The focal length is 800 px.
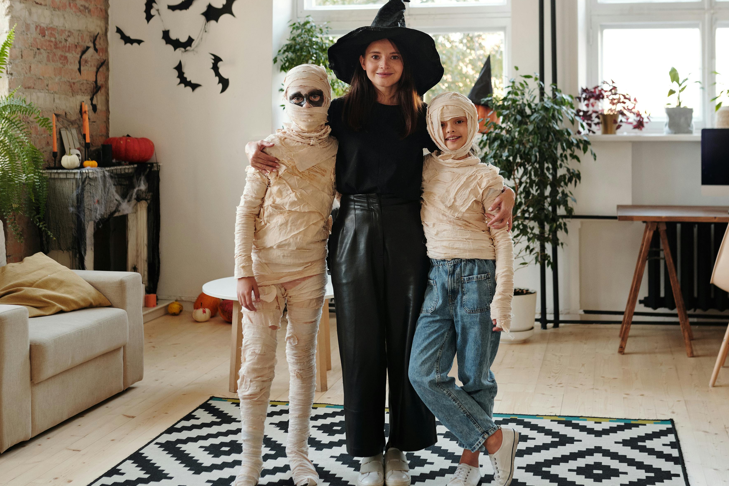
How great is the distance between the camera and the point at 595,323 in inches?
189

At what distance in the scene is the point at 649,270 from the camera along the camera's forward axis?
4.54 metres

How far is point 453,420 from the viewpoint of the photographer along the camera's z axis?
2354 millimetres

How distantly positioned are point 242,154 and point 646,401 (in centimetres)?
287

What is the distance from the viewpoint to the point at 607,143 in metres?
4.66

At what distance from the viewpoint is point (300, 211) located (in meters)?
2.42

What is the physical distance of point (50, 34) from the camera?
183 inches

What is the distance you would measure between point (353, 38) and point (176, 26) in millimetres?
3032

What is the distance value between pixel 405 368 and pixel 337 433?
2.35 ft

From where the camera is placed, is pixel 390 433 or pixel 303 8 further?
pixel 303 8

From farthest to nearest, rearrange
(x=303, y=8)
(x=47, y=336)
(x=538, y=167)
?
(x=303, y=8) → (x=538, y=167) → (x=47, y=336)

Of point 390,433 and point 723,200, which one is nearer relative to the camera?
point 390,433

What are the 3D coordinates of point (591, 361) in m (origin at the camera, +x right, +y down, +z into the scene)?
(1.15, 0.60, 3.99)

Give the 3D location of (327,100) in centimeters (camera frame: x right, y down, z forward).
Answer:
(-11, -43, 243)

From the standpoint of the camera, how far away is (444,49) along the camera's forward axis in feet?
16.7

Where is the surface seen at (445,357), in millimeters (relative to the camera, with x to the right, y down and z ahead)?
(244, 346, 2404)

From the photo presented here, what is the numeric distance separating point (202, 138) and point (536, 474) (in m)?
3.31

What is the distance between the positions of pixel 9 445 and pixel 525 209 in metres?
2.74

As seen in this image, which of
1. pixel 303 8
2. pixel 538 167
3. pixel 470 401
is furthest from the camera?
pixel 303 8

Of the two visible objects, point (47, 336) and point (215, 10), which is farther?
point (215, 10)

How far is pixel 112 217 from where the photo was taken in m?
4.87

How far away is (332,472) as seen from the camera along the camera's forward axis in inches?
105

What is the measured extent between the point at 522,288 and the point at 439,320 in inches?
93.2
